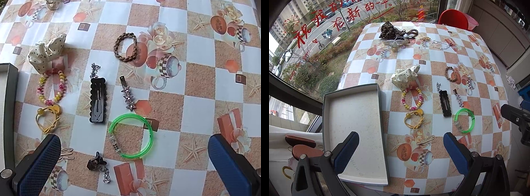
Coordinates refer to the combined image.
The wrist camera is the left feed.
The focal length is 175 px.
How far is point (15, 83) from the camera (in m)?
0.32
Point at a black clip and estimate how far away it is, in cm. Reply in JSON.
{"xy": [97, 99], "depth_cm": 31.0}
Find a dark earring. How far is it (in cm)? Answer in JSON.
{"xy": [95, 163], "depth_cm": 26.8}
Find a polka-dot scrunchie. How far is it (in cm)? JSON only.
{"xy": [47, 52], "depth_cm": 28.8}
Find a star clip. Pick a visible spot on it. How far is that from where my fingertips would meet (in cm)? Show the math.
Where the fingertips would meet: pixel (135, 134), depth ≈ 12.9 cm
Star clip: pixel (127, 94), depth ≈ 31.1 cm
Ahead = object depth − fingertip depth = 31.1 − 12.9 = 18.2 cm
Right of the fingertips ≈ -1.2 cm
Down from the fingertips ≈ -2.1 cm
Straight-line distance = √(ahead² + right² + down²) = √(18.2² + (-1.2)² + (-2.1)²) = 18.4 cm
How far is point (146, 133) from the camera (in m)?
0.30
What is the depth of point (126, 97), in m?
0.31
